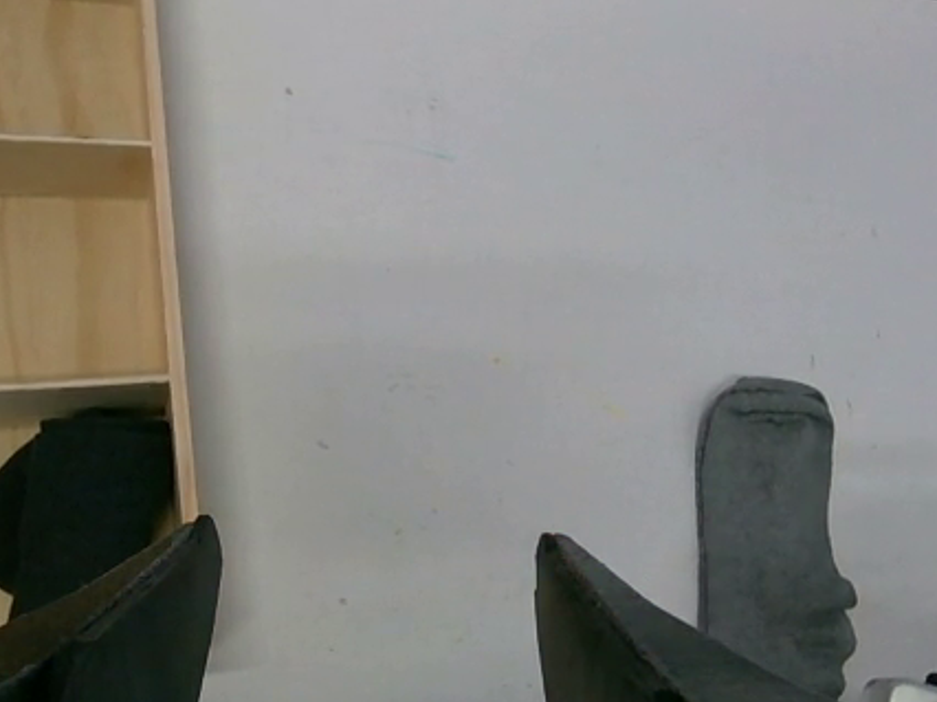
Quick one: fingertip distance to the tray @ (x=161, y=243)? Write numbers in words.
Two hundred sixty-one millimetres.
